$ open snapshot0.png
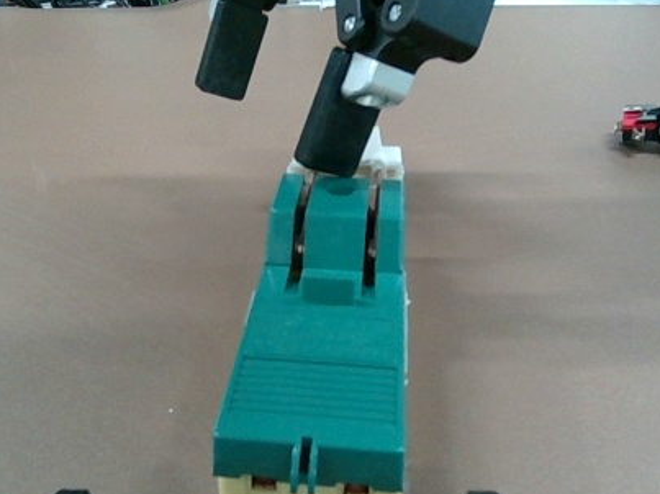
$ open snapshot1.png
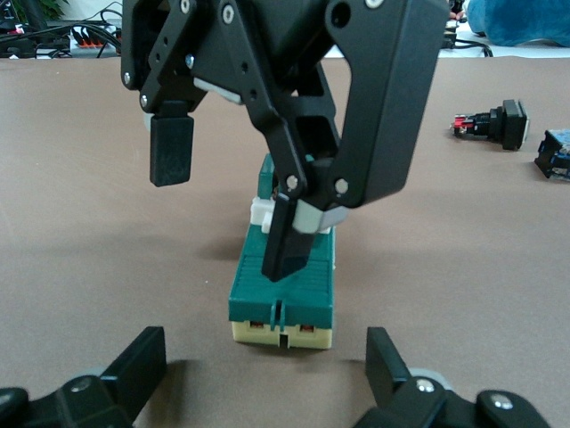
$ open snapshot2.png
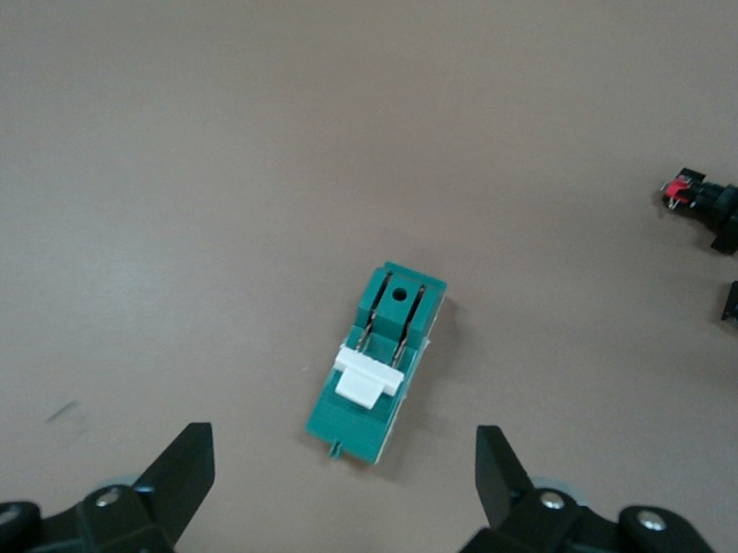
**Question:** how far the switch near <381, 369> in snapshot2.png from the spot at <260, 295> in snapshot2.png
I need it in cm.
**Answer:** 11.9 cm

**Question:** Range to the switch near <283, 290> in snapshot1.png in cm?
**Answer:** 14.6 cm

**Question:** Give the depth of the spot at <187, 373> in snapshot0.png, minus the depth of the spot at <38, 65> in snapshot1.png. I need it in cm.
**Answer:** -46.5 cm

